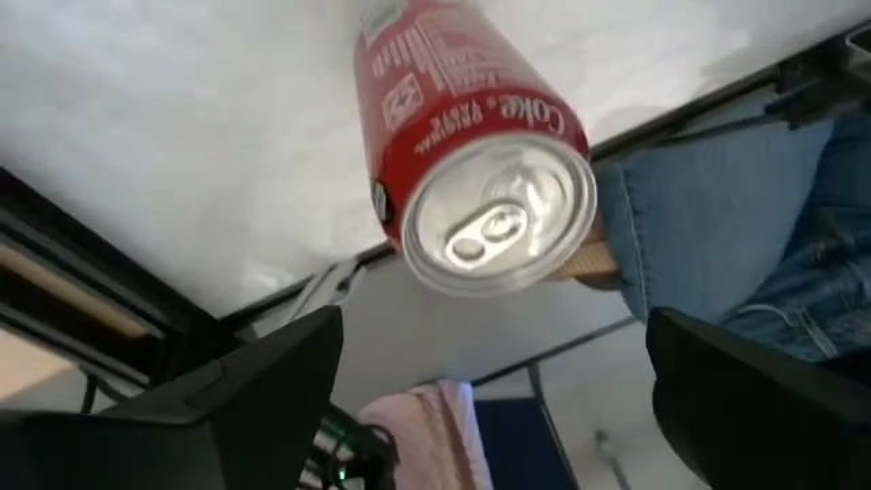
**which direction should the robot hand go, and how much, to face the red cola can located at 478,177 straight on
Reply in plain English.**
Jog 0.000 m left and 0.034 m up.

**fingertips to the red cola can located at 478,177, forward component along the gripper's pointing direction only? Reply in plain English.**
0.014 m in the pointing direction.

